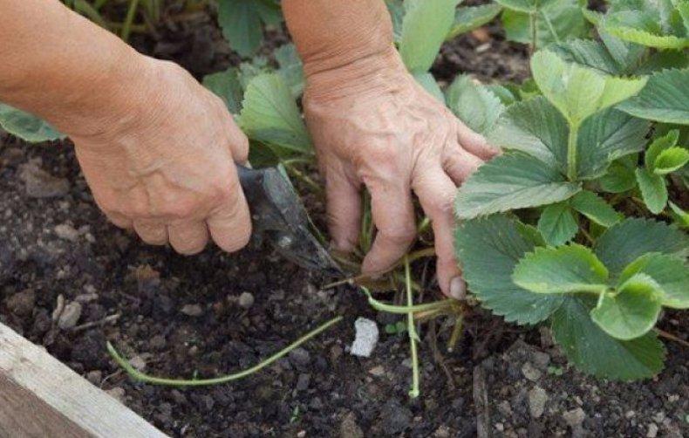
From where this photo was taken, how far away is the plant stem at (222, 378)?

~40.8 inches

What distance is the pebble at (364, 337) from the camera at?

~41.6 inches

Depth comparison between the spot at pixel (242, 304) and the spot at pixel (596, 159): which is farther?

the spot at pixel (242, 304)

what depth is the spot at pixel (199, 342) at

~42.4 inches

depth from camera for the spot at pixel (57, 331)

~42.4 inches

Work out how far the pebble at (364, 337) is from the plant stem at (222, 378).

~3.7 inches

